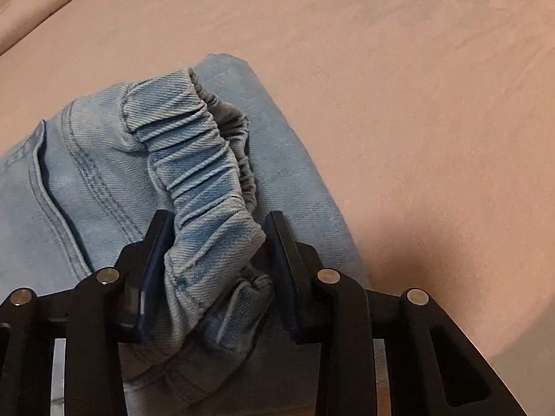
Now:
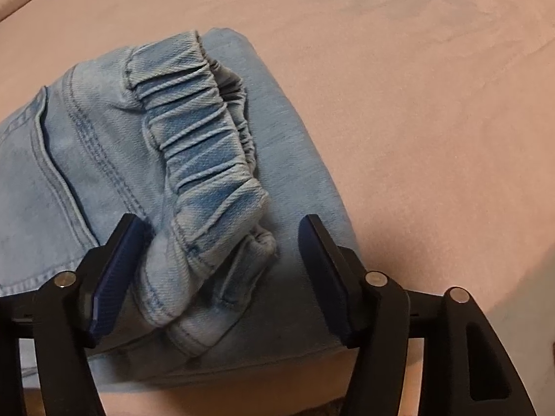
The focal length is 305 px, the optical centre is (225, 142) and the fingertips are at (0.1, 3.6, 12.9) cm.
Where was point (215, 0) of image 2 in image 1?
[219, 17]
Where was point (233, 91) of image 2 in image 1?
[235, 127]
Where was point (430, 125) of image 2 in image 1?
[455, 142]
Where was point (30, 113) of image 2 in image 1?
[29, 147]
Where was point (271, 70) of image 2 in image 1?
[275, 96]
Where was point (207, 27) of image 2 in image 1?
[205, 53]
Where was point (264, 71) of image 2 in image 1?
[266, 99]
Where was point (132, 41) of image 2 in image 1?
[132, 71]
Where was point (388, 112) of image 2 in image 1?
[408, 131]
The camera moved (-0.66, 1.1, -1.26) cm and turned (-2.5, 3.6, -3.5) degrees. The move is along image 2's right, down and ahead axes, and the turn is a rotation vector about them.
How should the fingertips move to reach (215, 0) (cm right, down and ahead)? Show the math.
Match in image 1: (219, 17)
Lens distortion: too large to triangulate
Estimated depth ~ 26.5 cm
Right of the camera ~ -0.9 cm
Down from the camera ~ -13.5 cm
Offset = (right, down, depth) - fingertips = (-0.9, -13.5, 26.5) - (0.1, 3.6, 12.9) = (-1.0, -17.1, 13.6) cm
Between the fingers? no
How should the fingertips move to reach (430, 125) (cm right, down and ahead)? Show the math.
Match in image 1: (455, 142)
Lens distortion: too large to triangulate
Estimated depth ~ 14.2 cm
Right of the camera ~ 11.5 cm
Down from the camera ~ -1.0 cm
Offset = (right, down, depth) - fingertips = (11.5, -1.0, 14.2) - (0.1, 3.6, 12.9) = (11.4, -4.6, 1.3) cm
Between the fingers? no
